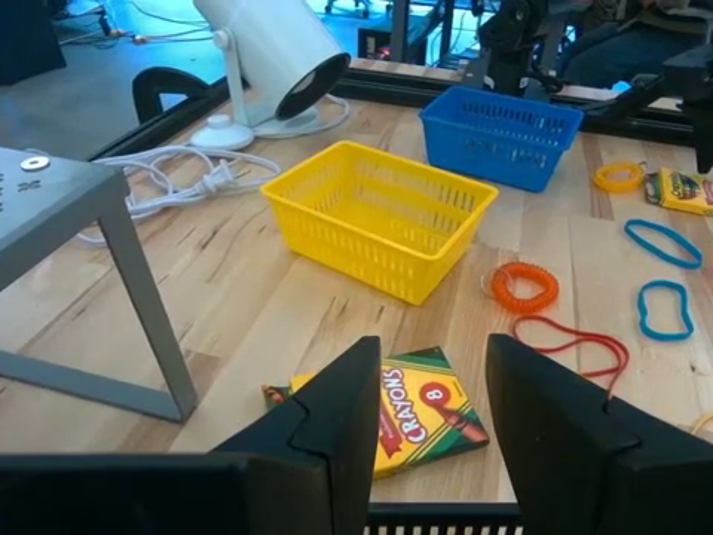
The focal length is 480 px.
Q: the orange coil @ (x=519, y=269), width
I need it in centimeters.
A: around 5.2 cm
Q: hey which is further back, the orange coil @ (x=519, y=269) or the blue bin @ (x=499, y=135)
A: the blue bin
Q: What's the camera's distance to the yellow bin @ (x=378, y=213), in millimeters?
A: around 440 mm
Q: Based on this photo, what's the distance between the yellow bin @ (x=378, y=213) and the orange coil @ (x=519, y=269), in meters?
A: around 0.137 m
